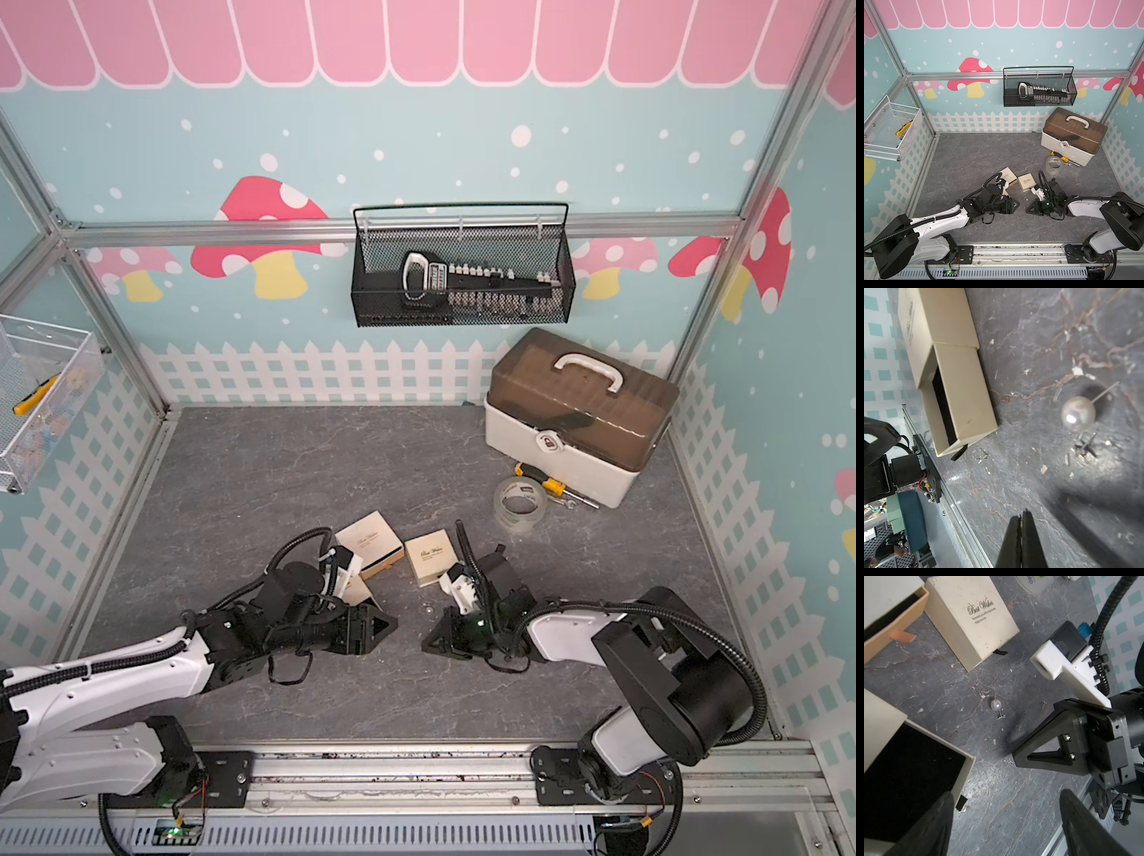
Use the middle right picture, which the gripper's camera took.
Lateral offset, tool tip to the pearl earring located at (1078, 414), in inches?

Right by 0.9 inches

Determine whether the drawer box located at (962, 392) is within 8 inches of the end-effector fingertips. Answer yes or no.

Yes

